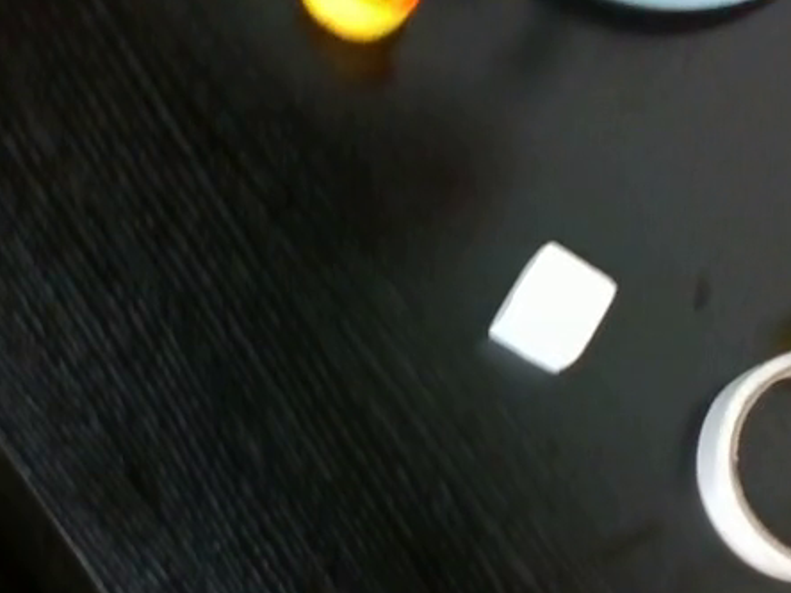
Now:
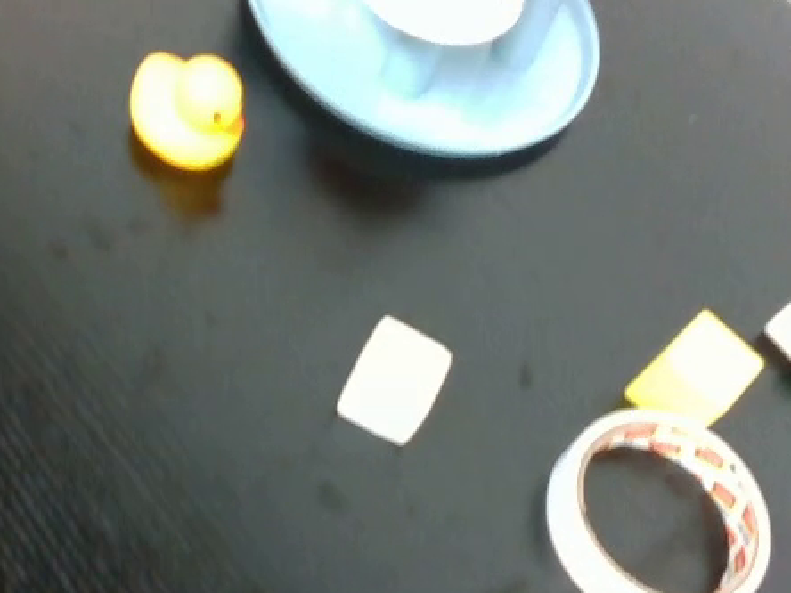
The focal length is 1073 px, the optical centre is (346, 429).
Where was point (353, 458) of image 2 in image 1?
[501, 385]
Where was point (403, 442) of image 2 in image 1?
[558, 371]
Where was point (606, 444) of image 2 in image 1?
[778, 379]
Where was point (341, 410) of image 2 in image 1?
[494, 335]
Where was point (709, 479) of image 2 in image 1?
out of view
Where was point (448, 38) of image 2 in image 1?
out of view
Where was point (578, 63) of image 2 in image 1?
out of view
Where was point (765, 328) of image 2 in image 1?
out of view
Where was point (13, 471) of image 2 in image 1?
[168, 390]
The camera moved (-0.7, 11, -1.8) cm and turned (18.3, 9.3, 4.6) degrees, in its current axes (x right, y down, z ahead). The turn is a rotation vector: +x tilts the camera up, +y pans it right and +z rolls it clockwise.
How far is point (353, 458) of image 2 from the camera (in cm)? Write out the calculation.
Same point in image 1: (501, 385)
Lens distortion: small
Corrected for the turn = (501, 385) rotated by (-18.3, -9.3, -4.6) degrees = (337, 729)
Disparity in y = 729 − 458 = 271 px
Pixels from centre = 729 − 429 = 300 px
Depth = (focal length × move down − pixels from centre × move ahead) / disparity = (1073 × 11 − 300 × (-1.8)) / 271 = (11803 − (-540)) / 271 = 12343 / 271 = 45.5 cm
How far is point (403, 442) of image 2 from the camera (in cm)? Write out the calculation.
Same point in image 1: (558, 371)
Lens distortion: small
Corrected for the turn = (558, 371) rotated by (-18.3, -9.3, -4.6) degrees = (392, 709)
Disparity in y = 709 − 442 = 267 px
Pixels from centre = 709 − 429 = 280 px
Depth = (focal length × move down − pixels from centre × move ahead) / disparity = (1073 × 11 − 280 × (-1.8)) / 267 = (11803 − (-504)) / 267 = 12307 / 267 = 46.1 cm
